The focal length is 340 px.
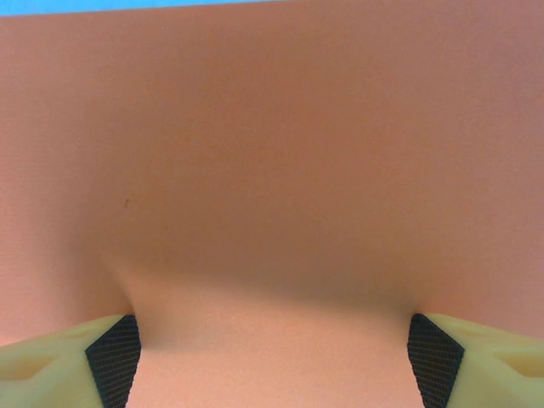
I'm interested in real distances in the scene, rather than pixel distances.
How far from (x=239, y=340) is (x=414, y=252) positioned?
0.175 ft

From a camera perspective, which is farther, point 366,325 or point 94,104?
point 366,325

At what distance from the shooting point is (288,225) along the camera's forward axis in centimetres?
8.2

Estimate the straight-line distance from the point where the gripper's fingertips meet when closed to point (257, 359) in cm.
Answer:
1.2

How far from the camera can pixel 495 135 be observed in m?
0.07

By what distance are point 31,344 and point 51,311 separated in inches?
0.82

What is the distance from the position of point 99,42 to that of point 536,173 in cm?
10.0

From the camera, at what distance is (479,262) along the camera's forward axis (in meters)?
0.09

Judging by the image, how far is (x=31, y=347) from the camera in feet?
0.23

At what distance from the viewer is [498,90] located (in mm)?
70

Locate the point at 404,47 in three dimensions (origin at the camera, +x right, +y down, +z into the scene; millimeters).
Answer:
(28, -32, 67)

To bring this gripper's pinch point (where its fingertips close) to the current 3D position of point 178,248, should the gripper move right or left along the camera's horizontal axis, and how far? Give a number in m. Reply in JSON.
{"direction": "left", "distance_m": 0.024}

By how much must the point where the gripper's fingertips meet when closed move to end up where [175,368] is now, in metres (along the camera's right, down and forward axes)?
(-0.029, 0.014, 0.006)

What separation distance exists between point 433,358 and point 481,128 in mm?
55

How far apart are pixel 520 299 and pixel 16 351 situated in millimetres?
123

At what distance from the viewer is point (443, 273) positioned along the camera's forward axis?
0.282 feet

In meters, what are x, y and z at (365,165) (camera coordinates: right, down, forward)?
(0.022, -0.009, 0.076)

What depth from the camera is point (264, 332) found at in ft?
0.31

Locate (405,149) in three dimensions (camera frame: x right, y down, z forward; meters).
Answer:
(0.031, -0.013, 0.075)

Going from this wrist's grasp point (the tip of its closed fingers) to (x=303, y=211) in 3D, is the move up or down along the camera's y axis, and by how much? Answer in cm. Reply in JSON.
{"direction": "up", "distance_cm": 3.4}

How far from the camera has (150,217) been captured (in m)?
0.08

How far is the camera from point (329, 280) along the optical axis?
0.09m

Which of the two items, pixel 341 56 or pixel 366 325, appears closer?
pixel 341 56

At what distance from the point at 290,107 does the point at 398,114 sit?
0.02m
